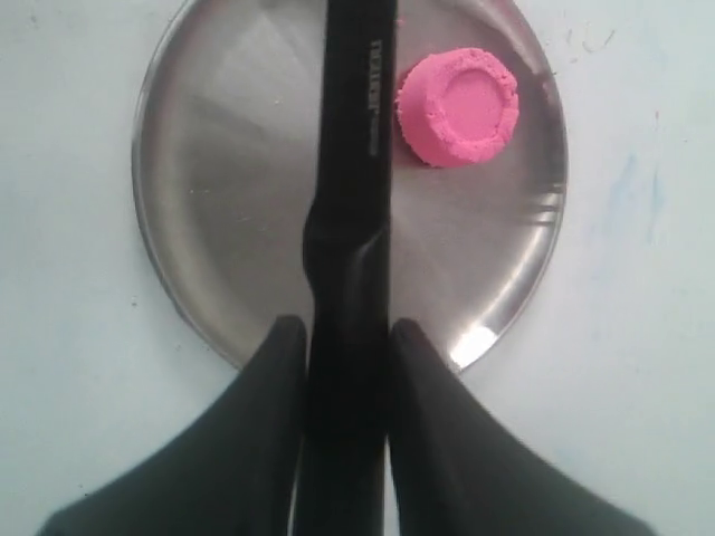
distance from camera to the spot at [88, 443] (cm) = 26
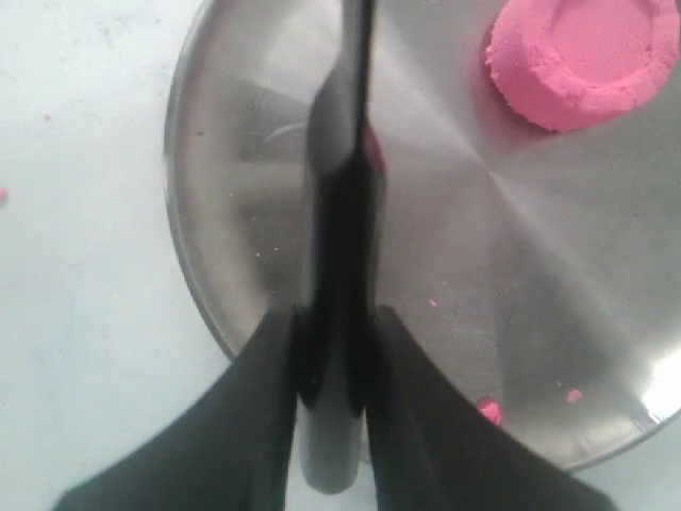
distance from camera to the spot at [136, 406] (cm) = 22
